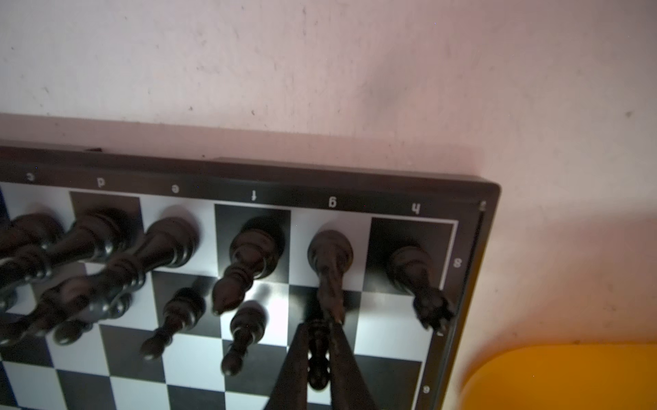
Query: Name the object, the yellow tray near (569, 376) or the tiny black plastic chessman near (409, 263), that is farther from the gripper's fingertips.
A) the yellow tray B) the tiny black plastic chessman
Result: A
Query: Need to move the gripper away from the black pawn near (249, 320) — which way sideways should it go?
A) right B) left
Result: A
